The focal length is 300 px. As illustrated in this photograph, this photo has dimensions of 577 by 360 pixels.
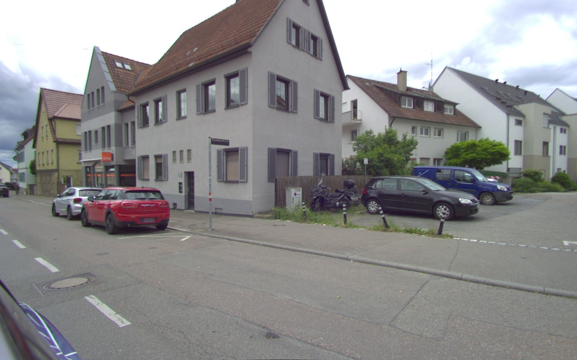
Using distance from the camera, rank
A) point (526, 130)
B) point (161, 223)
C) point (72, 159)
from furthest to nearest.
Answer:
point (72, 159), point (526, 130), point (161, 223)

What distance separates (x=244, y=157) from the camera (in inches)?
480

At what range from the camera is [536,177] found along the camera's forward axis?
22.8 m

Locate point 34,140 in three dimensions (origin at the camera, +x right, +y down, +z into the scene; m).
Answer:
(-31.25, -4.69, 37.59)

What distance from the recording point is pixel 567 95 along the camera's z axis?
41.0 metres

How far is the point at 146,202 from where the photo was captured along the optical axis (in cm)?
932

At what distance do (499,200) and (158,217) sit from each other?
1436cm

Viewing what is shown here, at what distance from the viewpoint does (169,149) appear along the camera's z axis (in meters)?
16.1

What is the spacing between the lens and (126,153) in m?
21.4

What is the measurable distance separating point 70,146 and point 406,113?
34.6m

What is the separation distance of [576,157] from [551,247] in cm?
4135

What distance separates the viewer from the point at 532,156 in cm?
2949

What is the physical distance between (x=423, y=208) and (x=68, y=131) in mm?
36353

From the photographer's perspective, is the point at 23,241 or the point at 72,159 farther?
the point at 72,159

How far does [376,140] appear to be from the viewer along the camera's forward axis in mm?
20012

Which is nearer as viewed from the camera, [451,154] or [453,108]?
[451,154]

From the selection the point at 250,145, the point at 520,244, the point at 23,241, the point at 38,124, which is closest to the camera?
the point at 520,244

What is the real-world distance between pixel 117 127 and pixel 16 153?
42685mm

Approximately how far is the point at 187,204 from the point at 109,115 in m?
11.8

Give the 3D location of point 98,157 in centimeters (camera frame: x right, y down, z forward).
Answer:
(-1443, -158, 2329)

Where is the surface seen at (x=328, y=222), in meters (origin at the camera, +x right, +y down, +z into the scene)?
(1.48, 1.40, 9.94)

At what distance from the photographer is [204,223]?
36.1 ft

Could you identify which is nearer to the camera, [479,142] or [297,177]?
[297,177]
